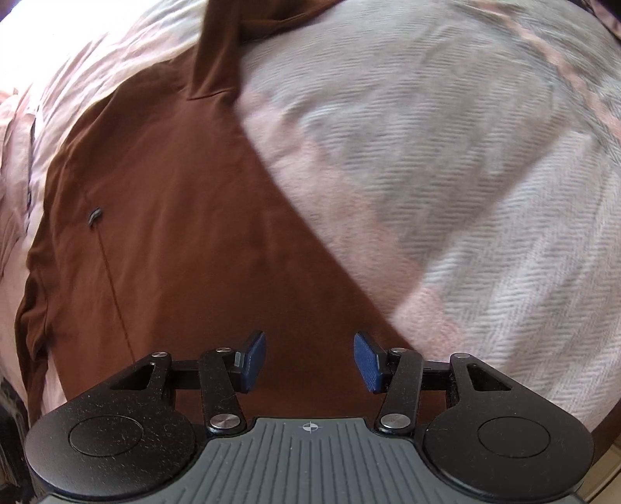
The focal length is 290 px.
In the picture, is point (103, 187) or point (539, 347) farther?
point (103, 187)

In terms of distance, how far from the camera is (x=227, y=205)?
22.6cm

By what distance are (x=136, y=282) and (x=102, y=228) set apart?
3.83 inches

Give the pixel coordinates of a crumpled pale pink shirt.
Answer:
(23, 135)

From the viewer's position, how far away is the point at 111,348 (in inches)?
10.38

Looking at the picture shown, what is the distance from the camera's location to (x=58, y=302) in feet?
1.014

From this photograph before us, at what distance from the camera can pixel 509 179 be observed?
0.542 ft

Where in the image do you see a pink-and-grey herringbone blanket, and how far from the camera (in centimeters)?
[446, 154], 17.5 centimeters

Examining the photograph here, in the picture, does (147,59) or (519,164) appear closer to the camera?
(519,164)

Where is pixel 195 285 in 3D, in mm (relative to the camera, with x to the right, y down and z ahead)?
(-90, 10, 228)

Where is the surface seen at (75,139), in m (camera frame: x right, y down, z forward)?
(-0.326, -0.190, 0.290)

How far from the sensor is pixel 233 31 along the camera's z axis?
0.238 m

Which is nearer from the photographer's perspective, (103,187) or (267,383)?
(267,383)

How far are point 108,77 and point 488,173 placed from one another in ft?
1.801

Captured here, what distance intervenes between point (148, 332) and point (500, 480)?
10.80 inches

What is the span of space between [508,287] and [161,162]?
1.054ft

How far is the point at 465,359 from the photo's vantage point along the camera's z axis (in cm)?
8.6

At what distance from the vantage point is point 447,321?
0.179m

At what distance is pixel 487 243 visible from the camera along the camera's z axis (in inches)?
6.77
